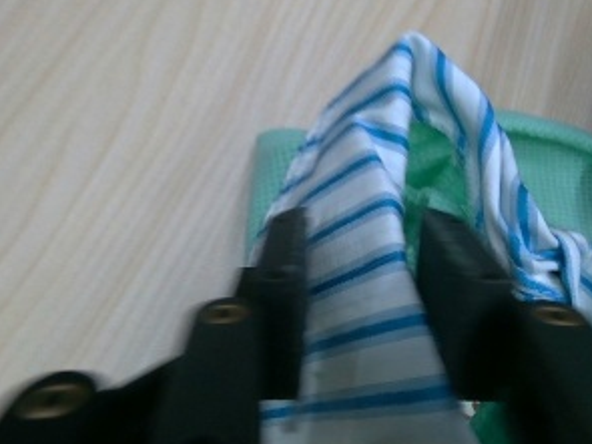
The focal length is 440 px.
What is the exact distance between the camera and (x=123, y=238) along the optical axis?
0.176 metres

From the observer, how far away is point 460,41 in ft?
0.623

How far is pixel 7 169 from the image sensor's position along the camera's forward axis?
0.192 m

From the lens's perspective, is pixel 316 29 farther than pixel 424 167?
Yes

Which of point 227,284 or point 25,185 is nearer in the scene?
point 227,284

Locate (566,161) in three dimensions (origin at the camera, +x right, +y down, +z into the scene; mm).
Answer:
(108, -24, 166)

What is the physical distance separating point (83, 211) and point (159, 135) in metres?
0.044

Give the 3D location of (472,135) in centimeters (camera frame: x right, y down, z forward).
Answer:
(5.3, -2.6, 12.7)

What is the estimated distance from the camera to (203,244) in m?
0.171

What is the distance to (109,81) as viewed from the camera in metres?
0.202

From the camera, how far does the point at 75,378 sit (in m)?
0.064

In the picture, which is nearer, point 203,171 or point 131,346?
point 131,346

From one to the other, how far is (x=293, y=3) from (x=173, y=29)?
0.059m

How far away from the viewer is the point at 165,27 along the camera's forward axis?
0.687 ft

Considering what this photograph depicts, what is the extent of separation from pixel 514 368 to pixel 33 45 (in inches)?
9.59

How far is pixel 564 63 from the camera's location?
18.1 cm

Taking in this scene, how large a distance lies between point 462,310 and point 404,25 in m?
0.163

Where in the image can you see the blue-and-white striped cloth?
[372, 226]
